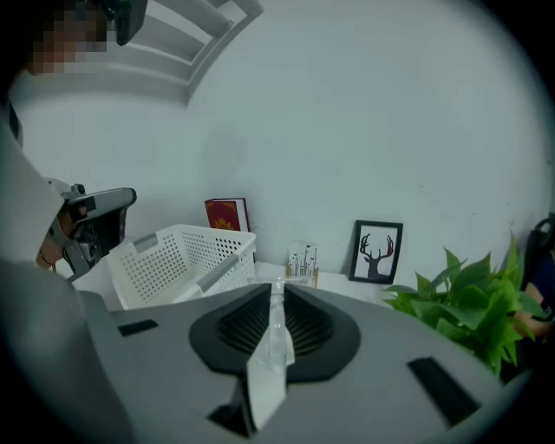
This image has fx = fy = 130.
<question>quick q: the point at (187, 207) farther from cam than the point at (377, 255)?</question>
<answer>yep</answer>
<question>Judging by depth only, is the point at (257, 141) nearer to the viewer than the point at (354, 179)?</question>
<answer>nope</answer>
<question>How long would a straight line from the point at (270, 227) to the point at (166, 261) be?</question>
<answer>39.4 centimeters</answer>
